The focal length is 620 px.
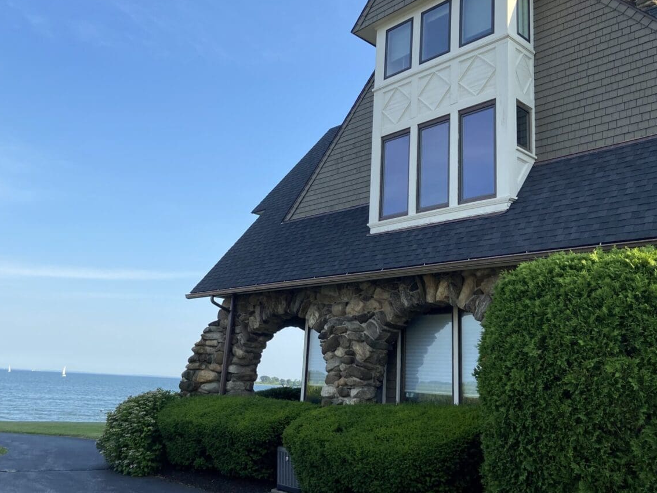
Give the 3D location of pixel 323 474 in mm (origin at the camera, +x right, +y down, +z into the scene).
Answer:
(-61, 2848, 7896)

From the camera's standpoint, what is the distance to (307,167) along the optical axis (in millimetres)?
17492

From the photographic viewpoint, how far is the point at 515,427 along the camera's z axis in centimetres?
569

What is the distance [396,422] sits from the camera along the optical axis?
7.91m

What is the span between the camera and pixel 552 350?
5533mm

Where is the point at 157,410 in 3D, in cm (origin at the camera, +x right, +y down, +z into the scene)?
(-319, 305, 1162)

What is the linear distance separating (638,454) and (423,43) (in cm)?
850

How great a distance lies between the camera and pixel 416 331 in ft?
35.8

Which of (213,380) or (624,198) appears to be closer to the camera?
(624,198)

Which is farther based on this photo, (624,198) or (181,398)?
(181,398)

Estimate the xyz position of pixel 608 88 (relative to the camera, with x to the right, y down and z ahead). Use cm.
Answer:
(431, -244, 965)

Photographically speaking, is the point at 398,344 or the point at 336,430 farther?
the point at 398,344

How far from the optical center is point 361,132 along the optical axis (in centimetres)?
1325

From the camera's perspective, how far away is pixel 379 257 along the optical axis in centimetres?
1026

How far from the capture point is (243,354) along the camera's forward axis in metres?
12.8

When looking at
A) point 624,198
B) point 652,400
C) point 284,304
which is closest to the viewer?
point 652,400

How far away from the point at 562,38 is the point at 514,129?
2.12 meters

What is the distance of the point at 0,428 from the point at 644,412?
705 inches

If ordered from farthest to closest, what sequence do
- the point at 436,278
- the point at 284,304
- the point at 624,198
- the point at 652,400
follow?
the point at 284,304 > the point at 436,278 > the point at 624,198 > the point at 652,400

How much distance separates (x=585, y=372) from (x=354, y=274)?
17.2 feet

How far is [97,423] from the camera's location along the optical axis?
79.9 ft

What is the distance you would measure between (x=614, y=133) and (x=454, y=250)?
301cm

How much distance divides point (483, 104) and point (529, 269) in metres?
4.85
